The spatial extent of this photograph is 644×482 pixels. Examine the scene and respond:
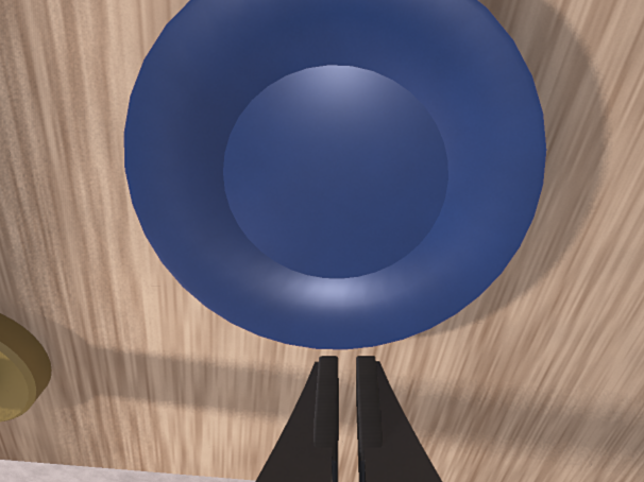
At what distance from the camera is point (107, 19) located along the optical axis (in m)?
0.197

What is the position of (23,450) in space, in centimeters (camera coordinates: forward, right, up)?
(34.7, -23.3, -16.5)

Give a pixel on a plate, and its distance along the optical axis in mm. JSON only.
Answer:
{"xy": [335, 149], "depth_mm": 217}

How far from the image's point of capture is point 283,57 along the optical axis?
0.194 metres

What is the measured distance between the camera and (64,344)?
29.2 cm

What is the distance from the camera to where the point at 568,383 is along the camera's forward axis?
29.4cm

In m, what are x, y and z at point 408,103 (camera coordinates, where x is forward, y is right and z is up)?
(0.204, 0.042, 0.067)

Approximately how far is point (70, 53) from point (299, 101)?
0.108 metres

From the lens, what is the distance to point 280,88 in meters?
0.204

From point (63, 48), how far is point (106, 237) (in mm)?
99

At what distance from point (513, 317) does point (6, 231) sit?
0.308 m

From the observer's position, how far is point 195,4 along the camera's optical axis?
17.8cm

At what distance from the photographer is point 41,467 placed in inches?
66.05

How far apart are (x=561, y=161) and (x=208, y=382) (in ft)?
0.869

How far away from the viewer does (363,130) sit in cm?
21.1
